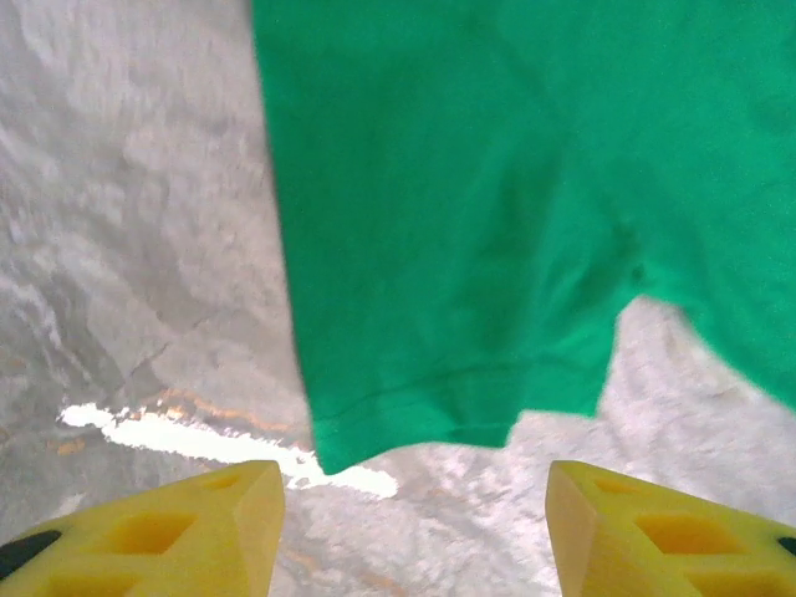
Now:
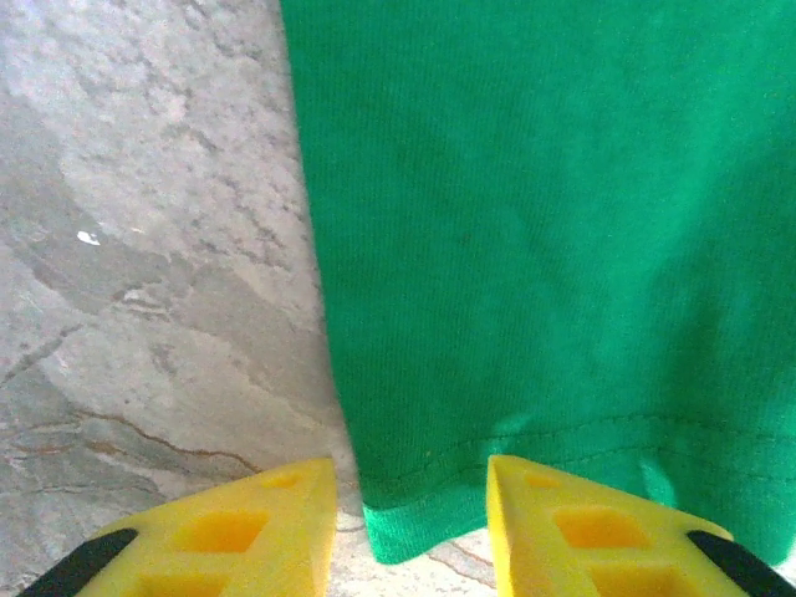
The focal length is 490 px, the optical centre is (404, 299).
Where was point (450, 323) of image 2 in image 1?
[355, 331]
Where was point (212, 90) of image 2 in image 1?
[246, 229]
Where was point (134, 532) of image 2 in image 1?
on the gripper
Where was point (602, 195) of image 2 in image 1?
[417, 267]
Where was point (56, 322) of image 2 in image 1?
[162, 340]
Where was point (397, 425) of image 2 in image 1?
[332, 388]
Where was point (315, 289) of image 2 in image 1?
[289, 317]
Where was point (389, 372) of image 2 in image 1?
[326, 359]
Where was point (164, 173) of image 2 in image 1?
[223, 265]
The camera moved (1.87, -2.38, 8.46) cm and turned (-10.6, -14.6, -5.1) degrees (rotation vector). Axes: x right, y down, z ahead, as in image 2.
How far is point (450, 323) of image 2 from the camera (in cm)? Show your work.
Same point in image 1: (355, 331)
Lens distortion: small
Corrected for the turn = (355, 331) rotated by (10.6, 14.6, 5.1) degrees = (482, 241)
Parallax in y = 241 - 323 = -82 px
Pixels from centre = 241 - 299 = -58 px
Depth = (focal length · move down - pixels from centre · move ahead) / parallax = (490 · (-2.38) - (-58) · 8.46) / (-82) = (-1166.2 - (-490.68)) / (-82) = -675.52 / (-82) = 8.2 cm
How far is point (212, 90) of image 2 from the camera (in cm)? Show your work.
Same point in image 1: (246, 229)
Lens distortion: small
Corrected for the turn = (246, 229) rotated by (10.6, 14.6, 5.1) degrees = (383, 130)
Parallax in x = 383 - 212 = 171 px
Pixels from centre = 383 - 404 = -21 px
Depth = (focal length · move right - pixels from centre · move ahead) / parallax = (490 · 1.87 - (-21) · 8.46) / 171 = (916.3 - (-177.66)) / 171 = 1093.96 / 171 = 6.4 cm
